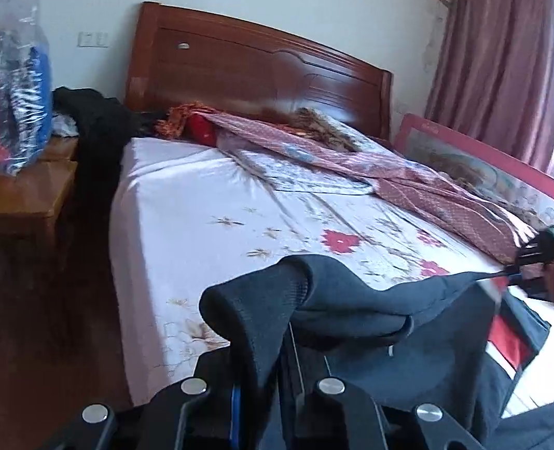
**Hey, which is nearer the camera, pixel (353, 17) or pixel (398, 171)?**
pixel (398, 171)

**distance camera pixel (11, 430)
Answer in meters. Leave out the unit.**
0.44

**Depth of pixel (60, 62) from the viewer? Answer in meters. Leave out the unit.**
1.23

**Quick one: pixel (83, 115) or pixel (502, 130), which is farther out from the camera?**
pixel (502, 130)

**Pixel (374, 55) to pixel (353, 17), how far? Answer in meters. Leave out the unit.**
0.34

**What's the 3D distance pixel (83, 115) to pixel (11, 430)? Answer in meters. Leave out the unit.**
1.18

